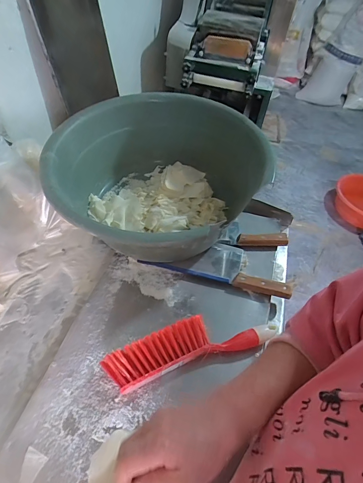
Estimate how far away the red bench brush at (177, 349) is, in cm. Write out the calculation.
Edges: (112, 380), (268, 325)
Real span across the line of sight ≈ 29.1 cm
Apparent span = √((268 − 112)² + (380 − 325)²) = 165 px
Focal length ≈ 300 px
Depth = focal length × real span / apparent span = 300 × 29.1 / 165 = 52.9 cm
